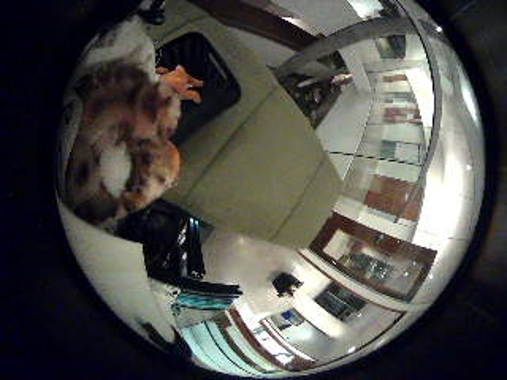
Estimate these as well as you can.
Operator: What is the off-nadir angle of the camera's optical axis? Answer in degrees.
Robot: 32 deg.
